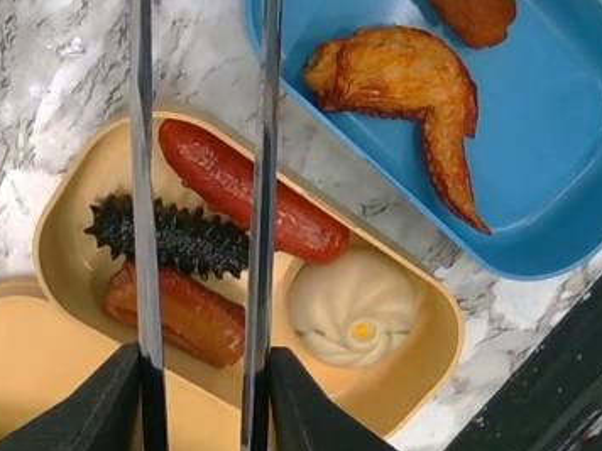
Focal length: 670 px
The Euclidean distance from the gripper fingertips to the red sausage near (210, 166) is 0.134 meters.
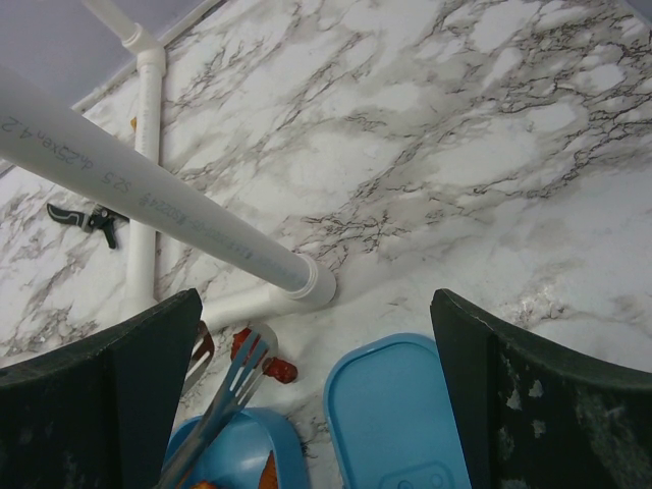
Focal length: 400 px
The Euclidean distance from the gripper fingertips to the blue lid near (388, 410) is 0.161 meters.
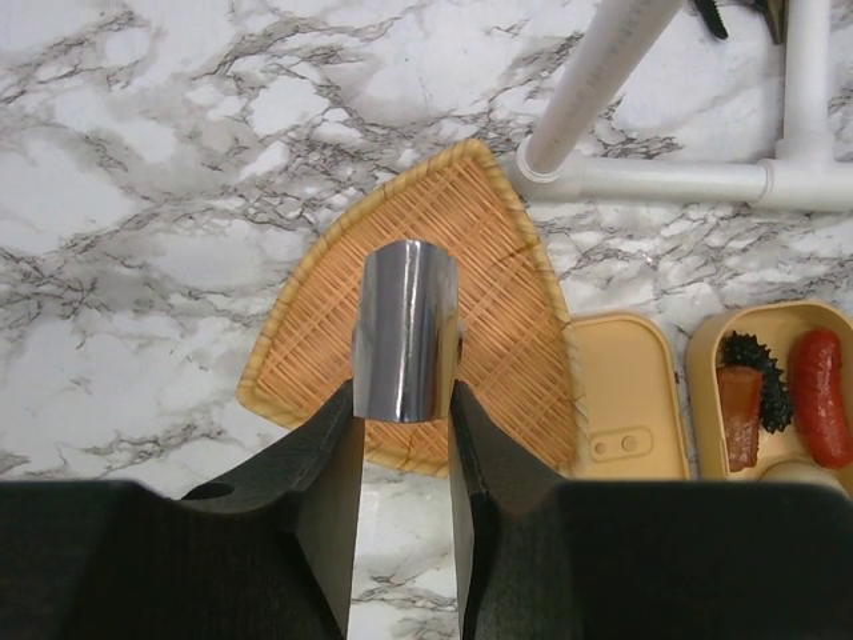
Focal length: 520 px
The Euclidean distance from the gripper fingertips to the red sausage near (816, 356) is 0.335 meters.
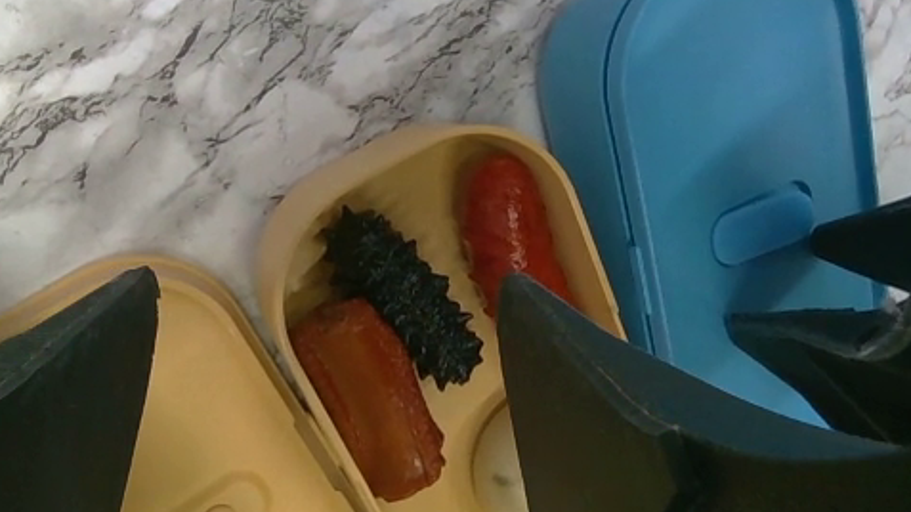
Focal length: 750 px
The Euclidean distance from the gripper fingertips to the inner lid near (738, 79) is 0.168 meters.
